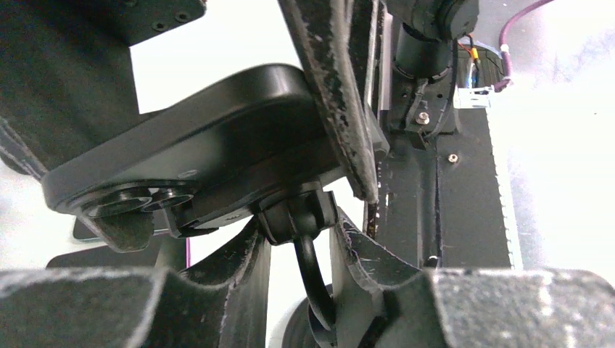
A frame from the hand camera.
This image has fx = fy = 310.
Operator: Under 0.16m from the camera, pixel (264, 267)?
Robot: Yes
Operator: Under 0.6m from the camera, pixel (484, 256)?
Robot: Yes
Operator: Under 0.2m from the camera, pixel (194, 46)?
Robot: No
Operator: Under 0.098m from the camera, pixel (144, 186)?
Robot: Yes
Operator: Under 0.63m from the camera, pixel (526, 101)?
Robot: Yes
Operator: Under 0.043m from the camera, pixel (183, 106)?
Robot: No
